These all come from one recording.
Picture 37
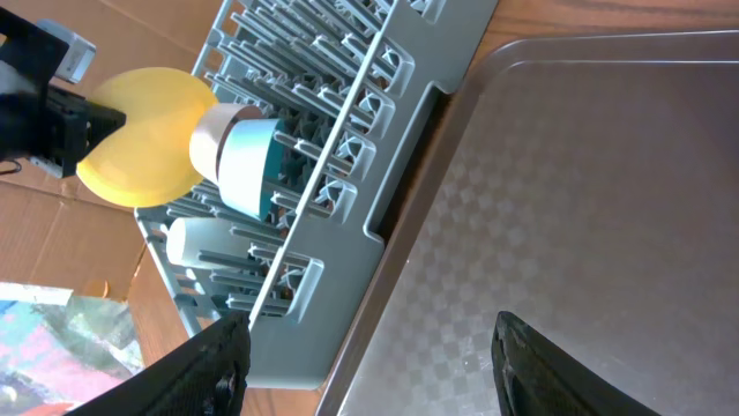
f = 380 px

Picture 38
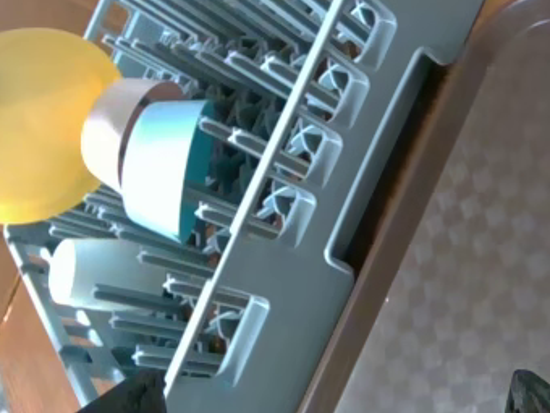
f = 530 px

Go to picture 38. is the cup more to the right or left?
left
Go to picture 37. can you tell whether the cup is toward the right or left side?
left
